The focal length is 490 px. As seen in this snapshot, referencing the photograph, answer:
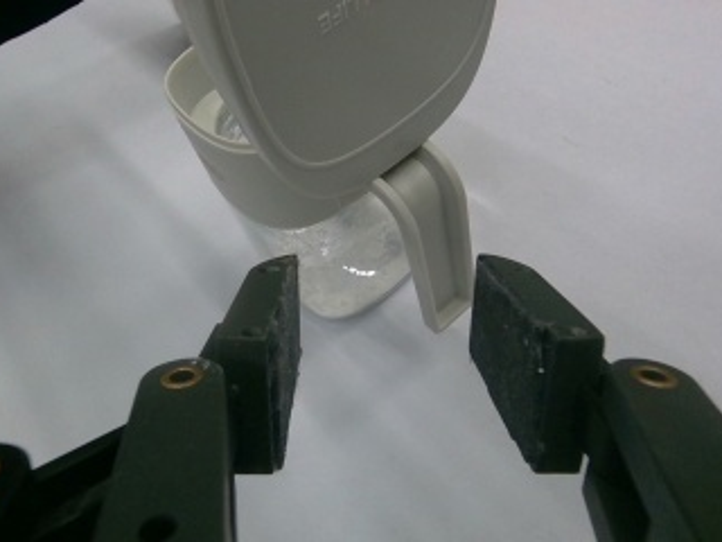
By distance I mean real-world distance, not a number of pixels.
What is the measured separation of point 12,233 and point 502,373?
327 millimetres

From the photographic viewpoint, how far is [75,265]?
0.27 metres

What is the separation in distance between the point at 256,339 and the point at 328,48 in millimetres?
61

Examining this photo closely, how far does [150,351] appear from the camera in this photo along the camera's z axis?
0.23 meters

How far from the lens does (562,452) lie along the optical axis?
3.06 inches

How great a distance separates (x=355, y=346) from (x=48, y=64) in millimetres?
411

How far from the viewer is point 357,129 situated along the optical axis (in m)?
0.12

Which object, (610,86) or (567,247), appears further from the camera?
(610,86)

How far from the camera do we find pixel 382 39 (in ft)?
0.35

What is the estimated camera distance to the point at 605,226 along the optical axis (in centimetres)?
22.0

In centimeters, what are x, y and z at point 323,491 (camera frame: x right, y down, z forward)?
(-1.4, 8.1, 17.9)

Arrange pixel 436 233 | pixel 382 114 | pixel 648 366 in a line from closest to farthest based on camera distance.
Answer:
pixel 648 366 < pixel 382 114 < pixel 436 233

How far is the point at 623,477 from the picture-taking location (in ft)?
0.22

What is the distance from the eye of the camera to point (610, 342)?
0.19 m

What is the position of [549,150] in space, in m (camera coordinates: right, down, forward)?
(0.096, -0.062, 0.253)

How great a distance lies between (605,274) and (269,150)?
0.530 ft

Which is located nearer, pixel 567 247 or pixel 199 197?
pixel 567 247

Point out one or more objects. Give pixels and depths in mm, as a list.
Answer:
- lid [346,77]: 106 mm
